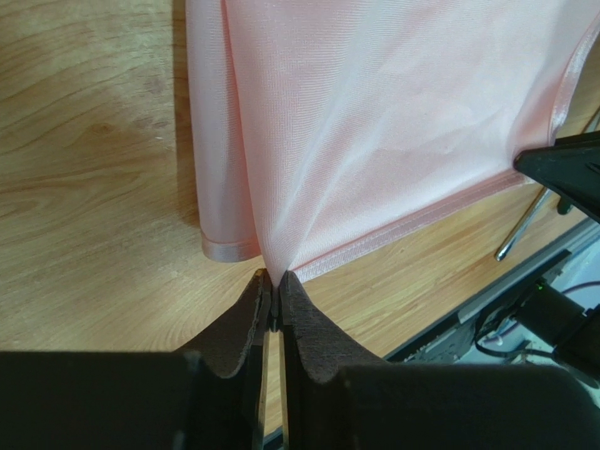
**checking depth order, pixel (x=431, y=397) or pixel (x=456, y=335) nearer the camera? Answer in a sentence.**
It's pixel (x=431, y=397).

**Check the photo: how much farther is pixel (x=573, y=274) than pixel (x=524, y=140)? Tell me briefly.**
Approximately 0.471 m.

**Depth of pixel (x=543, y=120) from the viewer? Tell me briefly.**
Depth: 0.254 m.

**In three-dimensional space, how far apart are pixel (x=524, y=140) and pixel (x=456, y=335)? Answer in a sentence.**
I'd say 0.293 m.

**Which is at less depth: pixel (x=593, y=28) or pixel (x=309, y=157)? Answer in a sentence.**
Pretty sure it's pixel (x=309, y=157).

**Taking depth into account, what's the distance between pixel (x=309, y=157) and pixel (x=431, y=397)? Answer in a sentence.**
I get 0.126 m.

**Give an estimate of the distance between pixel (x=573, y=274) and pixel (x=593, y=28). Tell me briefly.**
~0.608 m

